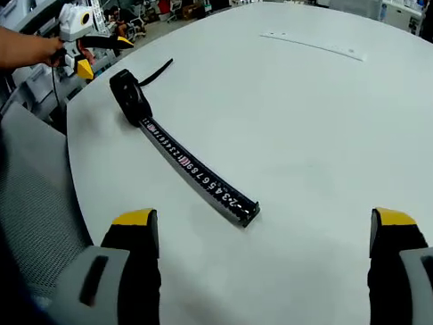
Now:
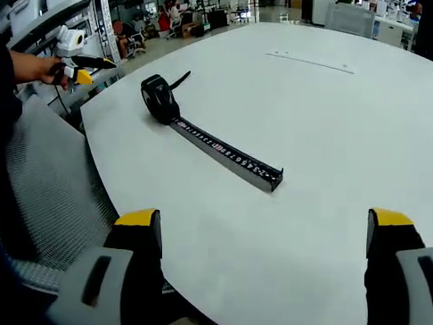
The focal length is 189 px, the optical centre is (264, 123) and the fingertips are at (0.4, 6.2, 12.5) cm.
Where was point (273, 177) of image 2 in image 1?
[247, 210]
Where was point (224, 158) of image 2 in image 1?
[189, 177]
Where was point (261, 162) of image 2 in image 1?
[232, 188]
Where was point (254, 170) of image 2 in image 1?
[223, 198]
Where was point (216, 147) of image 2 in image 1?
[182, 161]
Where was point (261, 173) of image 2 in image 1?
[232, 203]
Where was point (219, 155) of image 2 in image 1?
[184, 173]
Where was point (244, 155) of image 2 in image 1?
[213, 176]
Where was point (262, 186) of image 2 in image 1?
[234, 220]
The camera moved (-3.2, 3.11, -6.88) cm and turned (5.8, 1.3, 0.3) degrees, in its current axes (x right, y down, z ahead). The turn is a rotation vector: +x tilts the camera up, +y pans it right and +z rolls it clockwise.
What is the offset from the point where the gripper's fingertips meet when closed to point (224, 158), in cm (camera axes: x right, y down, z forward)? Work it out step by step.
Same point in image 1: (189, 177)
Lens distortion: too large to triangulate
Depth by eye: about 25.5 cm
Right of the camera: about -5.6 cm
Down from the camera: about 4.9 cm
From the fingertips = (right, down, depth) - fingertips = (-5.6, 4.9, 25.5) - (0.4, 6.2, 12.5) = (-6.0, -1.3, 13.0) cm
Would the fingertips close on that exact spot? no
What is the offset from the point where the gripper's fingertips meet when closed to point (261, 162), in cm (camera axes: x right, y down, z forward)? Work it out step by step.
Same point in image 1: (232, 188)
Lens distortion: small
Corrected for the turn = (232, 188) rotated by (-5.8, -1.3, -0.3) degrees = (227, 211)
Shift in y = 211 - 162 = 49 px
Pixels from centre = 211 - 123 = 88 px
Depth = (focal length * move down - pixels from centre * move ahead) / shift = (189 * 3.11 - 88 * (-6.88)) / 49 = (587.79 - (-605.44)) / 49 = 1193.23 / 49 = 24.4 cm
Right of the camera: about -0.4 cm
Down from the camera: about 5.2 cm
From the fingertips = (right, down, depth) - fingertips = (-0.4, 5.2, 24.4) - (0.4, 6.2, 12.5) = (-0.8, -1.0, 11.9) cm
Would the fingertips close on that exact spot? no
